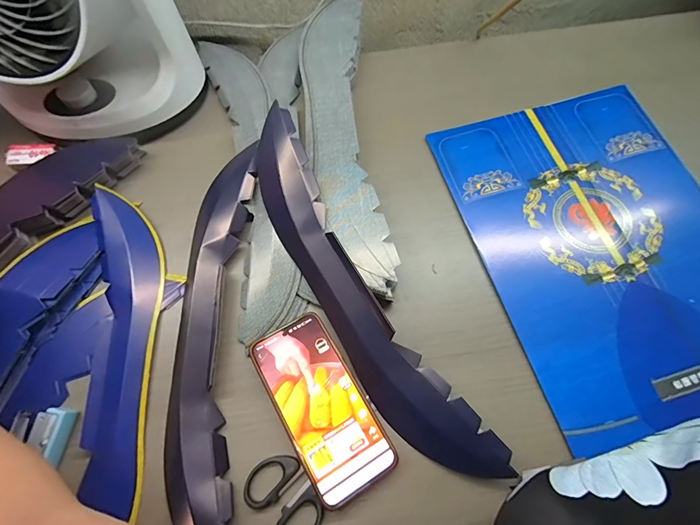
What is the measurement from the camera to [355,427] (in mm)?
327

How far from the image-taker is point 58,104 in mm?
414

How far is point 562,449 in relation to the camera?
32.9 centimetres

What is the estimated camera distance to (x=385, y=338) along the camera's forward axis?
0.343m

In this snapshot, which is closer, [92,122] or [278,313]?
[278,313]

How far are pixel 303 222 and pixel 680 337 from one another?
0.402m

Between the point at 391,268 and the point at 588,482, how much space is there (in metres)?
0.219

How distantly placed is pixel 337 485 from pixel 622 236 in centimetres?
39.9

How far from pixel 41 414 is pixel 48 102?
0.340m

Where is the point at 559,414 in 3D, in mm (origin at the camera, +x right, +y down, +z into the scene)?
(198, 143, 339)

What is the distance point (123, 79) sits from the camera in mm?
429

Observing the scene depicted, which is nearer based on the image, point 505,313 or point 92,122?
point 505,313

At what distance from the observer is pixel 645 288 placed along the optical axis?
38.0cm

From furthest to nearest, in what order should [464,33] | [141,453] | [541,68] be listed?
[464,33]
[541,68]
[141,453]

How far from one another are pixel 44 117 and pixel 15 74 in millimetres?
74

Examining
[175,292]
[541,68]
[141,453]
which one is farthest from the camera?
[541,68]

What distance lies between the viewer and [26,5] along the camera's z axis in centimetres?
31.5

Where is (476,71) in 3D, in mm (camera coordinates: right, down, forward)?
(184, -279, 523)

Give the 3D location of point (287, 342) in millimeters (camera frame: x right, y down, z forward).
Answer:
(-62, 79, 354)

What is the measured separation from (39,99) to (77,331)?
0.274 metres

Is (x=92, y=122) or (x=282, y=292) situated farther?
(x=92, y=122)

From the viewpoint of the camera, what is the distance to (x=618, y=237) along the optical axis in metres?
0.403

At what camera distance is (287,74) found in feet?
1.580
